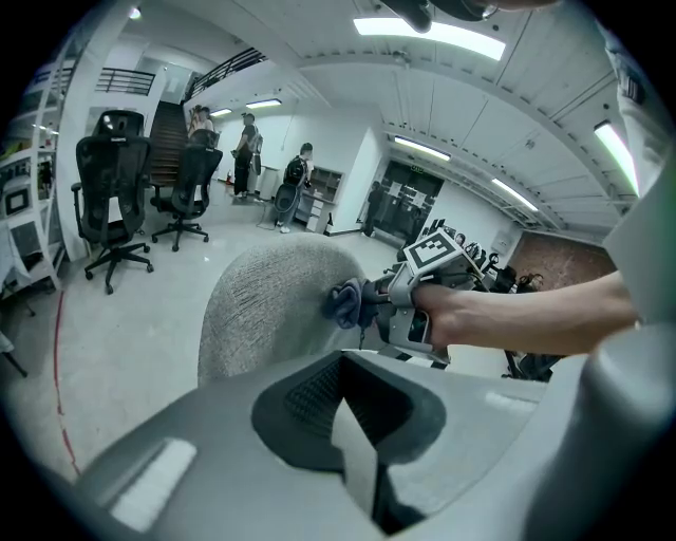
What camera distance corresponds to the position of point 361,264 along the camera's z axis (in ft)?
8.308

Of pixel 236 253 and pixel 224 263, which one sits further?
pixel 236 253

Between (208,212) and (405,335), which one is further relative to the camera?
(208,212)

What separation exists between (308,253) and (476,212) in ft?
17.865

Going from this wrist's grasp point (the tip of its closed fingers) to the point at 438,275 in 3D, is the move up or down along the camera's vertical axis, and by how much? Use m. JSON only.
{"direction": "up", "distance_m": 0.052}

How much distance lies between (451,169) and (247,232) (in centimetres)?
459.7

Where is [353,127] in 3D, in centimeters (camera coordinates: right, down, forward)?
(27.0, -280.4, 240.8)

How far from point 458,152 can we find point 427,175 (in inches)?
65.17

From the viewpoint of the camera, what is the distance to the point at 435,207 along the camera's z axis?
13.162 feet

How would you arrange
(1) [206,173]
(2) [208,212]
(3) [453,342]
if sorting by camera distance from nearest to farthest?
(3) [453,342] → (1) [206,173] → (2) [208,212]

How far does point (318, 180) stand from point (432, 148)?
7.533ft

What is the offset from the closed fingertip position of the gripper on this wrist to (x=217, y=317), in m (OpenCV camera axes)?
(-0.115, -0.016, 0.008)

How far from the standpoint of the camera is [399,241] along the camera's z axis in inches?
189.05

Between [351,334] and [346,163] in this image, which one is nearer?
[351,334]

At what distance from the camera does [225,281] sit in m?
0.128

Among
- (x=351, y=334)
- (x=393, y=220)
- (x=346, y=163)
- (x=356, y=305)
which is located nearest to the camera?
(x=356, y=305)

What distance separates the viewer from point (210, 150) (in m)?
0.996

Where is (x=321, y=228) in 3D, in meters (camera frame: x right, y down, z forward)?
(-0.339, -0.884, 3.024)

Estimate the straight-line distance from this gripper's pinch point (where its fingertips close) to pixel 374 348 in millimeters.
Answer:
332

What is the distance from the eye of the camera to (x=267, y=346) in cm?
19.1

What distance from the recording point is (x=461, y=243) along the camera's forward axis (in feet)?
9.223

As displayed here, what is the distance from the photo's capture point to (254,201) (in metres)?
2.729

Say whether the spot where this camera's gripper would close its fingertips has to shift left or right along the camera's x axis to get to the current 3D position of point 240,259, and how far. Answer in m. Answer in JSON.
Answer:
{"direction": "left", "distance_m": 0.106}

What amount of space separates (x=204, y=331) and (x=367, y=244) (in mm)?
3835

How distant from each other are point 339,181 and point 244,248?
2.123 metres

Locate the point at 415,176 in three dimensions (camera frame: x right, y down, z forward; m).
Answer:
(2.265, -2.890, 4.054)

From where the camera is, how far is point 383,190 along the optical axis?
4.494 metres
